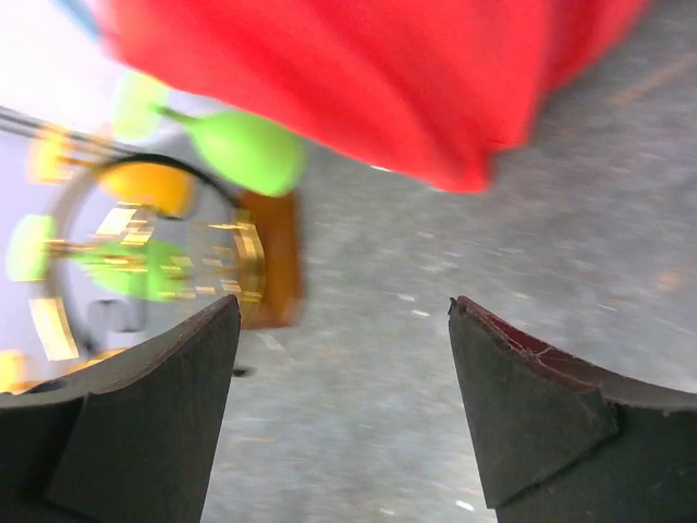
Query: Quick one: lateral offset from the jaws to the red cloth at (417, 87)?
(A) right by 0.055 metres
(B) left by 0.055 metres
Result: (A) right by 0.055 metres
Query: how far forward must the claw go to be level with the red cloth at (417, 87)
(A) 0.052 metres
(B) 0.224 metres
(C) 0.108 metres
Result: (B) 0.224 metres
